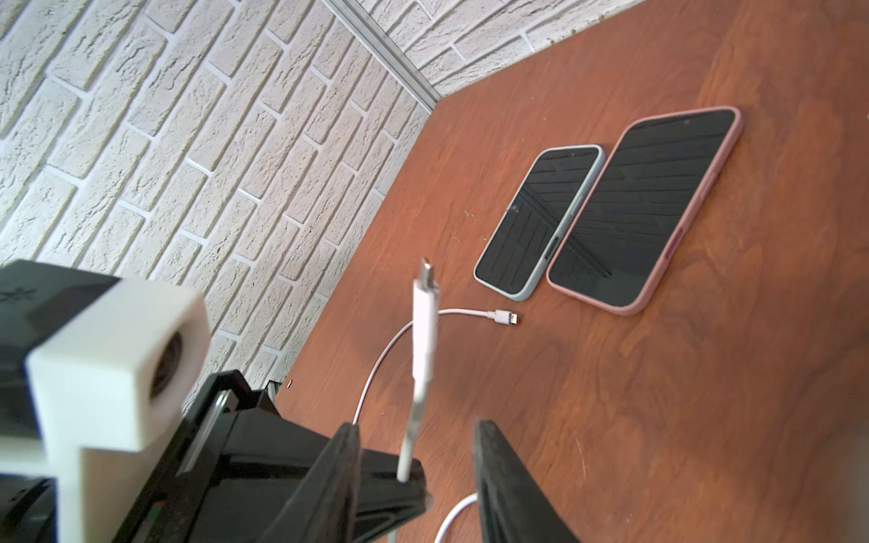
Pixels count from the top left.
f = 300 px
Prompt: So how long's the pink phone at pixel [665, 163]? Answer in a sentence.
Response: From one end to the other, the pink phone at pixel [665, 163] is roughly 0.154 metres.

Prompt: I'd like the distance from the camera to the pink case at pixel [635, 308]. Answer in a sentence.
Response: Looking through the camera, the pink case at pixel [635, 308] is about 0.196 metres away.

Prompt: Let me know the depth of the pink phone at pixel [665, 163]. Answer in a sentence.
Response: The camera sees the pink phone at pixel [665, 163] at a depth of 0.223 metres.

